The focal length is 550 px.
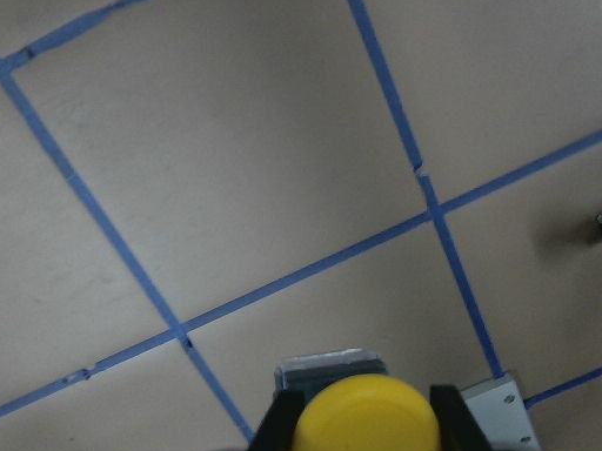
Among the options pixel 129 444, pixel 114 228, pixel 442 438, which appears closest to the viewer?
pixel 442 438

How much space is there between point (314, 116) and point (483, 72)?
129mm

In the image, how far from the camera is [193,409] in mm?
513

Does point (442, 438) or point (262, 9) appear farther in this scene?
point (262, 9)

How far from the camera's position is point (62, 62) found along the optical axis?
378 millimetres

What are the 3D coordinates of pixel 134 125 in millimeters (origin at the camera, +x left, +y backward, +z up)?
(120, -399, 73)

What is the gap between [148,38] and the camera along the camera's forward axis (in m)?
0.38

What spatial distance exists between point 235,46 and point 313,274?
19.2 cm

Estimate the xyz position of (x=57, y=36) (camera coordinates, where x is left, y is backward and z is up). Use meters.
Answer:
(0.163, -0.371, 0.126)

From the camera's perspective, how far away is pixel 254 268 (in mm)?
455

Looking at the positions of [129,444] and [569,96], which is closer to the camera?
[569,96]

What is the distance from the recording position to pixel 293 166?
16.53 inches

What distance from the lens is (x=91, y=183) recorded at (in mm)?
415

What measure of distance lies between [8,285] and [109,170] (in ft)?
0.43

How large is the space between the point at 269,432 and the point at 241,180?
0.31m

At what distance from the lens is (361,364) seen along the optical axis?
0.607 ft

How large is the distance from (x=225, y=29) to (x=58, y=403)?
1.179ft

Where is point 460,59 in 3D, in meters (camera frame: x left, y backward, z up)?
(-0.116, -0.393, 0.121)

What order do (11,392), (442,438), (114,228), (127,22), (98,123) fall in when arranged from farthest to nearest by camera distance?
(11,392) > (114,228) > (98,123) > (127,22) > (442,438)

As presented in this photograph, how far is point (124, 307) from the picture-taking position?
0.46m

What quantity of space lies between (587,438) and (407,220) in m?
0.34

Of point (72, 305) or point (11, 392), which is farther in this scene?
point (11, 392)

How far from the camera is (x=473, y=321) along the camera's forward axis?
493 mm
